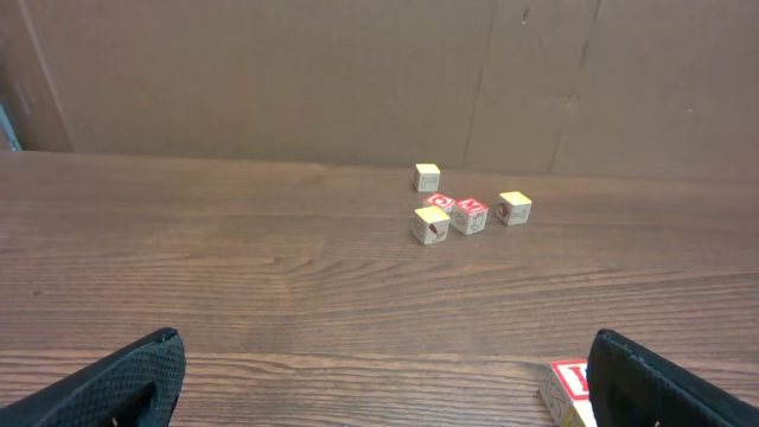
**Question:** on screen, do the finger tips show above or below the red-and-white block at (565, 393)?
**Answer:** above

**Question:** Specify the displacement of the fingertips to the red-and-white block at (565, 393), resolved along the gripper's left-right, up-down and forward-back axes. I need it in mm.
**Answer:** 120 millimeters to the right / 141 millimeters down / 101 millimeters forward

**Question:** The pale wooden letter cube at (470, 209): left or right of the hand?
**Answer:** right

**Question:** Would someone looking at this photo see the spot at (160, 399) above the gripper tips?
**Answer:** no

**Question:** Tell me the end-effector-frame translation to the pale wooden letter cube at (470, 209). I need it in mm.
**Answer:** 104 millimeters to the right / 121 millimeters down / 337 millimeters forward

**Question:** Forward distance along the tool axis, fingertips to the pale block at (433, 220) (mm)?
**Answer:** roughly 308 millimeters

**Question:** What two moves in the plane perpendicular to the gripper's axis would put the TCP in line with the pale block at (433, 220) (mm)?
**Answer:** 58 millimeters to the right / 120 millimeters down

